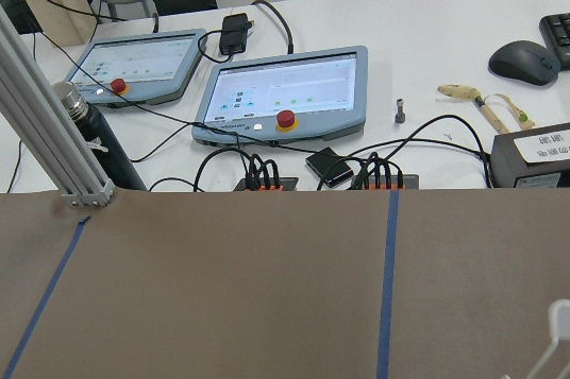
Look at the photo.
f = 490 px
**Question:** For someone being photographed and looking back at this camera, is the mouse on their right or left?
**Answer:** left

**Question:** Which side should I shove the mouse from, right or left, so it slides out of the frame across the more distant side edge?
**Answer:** right

